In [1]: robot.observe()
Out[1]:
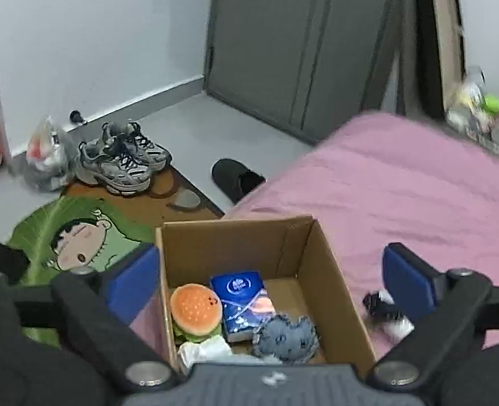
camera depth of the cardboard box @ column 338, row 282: 361 millimeters
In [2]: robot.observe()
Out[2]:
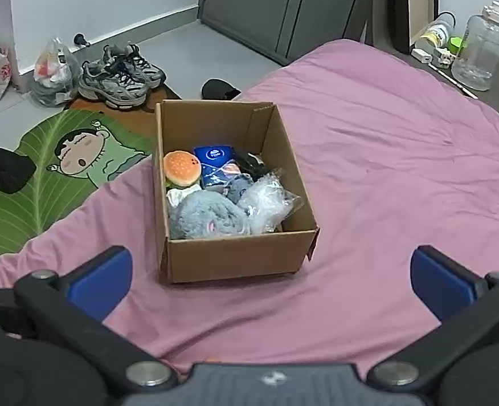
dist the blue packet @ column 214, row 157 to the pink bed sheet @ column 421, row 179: 319 millimeters
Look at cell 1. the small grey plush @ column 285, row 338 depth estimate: 377 millimeters
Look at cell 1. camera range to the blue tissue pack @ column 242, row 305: 403 millimeters
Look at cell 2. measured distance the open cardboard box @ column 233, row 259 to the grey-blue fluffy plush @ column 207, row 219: 48 millimeters
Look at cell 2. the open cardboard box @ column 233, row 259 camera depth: 425 millimeters
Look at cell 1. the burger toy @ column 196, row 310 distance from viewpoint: 386 millimeters
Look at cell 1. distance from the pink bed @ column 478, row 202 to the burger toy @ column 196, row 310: 474 millimeters
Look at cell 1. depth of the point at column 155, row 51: 1469 millimeters
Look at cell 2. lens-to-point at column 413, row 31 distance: 999 millimeters
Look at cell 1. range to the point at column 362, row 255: 508 millimeters
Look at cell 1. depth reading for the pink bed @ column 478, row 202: 606 millimeters
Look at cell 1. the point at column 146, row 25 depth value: 1364 millimeters
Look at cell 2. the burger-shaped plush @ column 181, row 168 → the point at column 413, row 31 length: 814 millimeters
